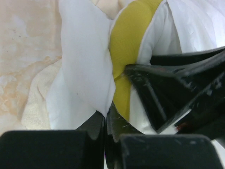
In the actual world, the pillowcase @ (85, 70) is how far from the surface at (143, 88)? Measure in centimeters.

Estimated: 6.3cm.

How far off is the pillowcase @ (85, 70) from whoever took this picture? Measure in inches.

Looks like 6.1in.

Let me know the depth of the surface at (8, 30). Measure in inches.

Roughly 7.1in from the viewpoint.

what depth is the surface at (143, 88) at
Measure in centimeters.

I'd estimate 16.0cm.

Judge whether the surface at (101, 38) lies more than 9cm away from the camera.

yes

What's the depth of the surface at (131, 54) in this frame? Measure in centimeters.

17.2cm.

